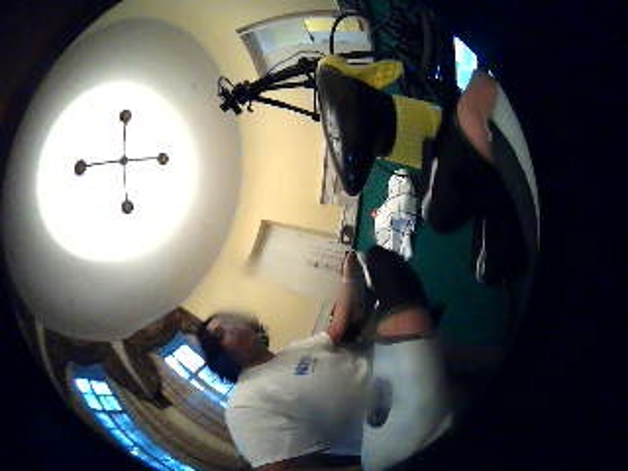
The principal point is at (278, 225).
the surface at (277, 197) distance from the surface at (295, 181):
0.6 m
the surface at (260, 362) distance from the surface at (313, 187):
3.5 m
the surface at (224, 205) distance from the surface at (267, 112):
2.8 m
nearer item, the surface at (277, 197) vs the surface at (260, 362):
the surface at (260, 362)
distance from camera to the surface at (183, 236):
3.0 m
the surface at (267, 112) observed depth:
3.4 m
